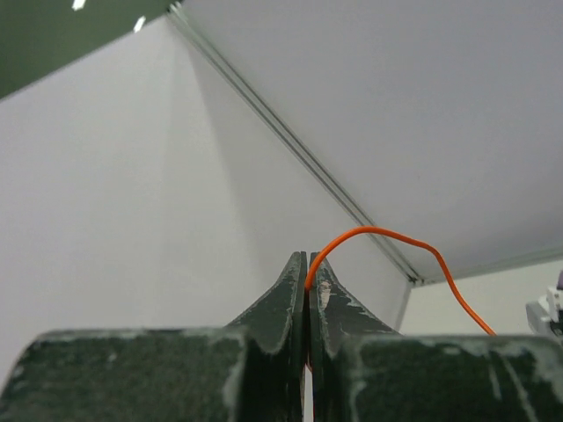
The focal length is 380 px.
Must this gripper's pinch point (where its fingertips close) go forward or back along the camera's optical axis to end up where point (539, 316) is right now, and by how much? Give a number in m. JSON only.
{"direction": "forward", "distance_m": 0.177}

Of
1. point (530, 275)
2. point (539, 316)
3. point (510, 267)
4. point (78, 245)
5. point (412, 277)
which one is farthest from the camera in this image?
point (412, 277)

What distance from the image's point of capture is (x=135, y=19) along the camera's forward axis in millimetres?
2432

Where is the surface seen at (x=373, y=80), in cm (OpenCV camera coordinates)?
(19.4, -27.4, 78.3)

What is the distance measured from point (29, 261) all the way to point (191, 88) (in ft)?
1.499

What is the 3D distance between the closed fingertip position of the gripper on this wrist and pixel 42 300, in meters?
0.542

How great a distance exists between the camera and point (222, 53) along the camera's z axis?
3.009ft

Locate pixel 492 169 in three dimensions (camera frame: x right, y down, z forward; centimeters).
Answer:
(45.6, -9.1, 78.3)

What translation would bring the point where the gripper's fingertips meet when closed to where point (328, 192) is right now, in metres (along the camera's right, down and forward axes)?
(0.117, -0.070, 0.866)

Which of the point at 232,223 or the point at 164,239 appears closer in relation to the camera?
the point at 164,239

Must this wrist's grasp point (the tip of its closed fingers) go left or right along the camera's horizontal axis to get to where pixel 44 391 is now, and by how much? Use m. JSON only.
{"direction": "left", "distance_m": 0.030}

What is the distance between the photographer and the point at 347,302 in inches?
3.64

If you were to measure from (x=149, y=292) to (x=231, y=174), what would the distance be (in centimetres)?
30.1

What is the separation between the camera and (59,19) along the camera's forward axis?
1.961 m

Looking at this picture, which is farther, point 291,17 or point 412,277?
point 412,277

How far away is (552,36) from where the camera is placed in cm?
58.4

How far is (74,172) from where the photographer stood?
2.070 feet

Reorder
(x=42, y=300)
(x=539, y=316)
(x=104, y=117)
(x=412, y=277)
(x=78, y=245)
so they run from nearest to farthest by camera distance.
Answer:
(x=539, y=316)
(x=42, y=300)
(x=78, y=245)
(x=104, y=117)
(x=412, y=277)

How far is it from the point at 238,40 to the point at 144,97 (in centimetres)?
26.6

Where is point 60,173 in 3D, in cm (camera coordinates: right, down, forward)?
(-34.2, -5.8, 61.8)

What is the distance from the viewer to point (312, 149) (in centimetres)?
98.3

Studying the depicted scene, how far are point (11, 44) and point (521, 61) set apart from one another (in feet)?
6.956

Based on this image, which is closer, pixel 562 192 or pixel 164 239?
pixel 164 239

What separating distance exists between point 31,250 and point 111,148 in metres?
0.210

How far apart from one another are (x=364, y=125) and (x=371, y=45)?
18.3 cm

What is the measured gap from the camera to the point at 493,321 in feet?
2.566

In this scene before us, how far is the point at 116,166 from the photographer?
2.222ft
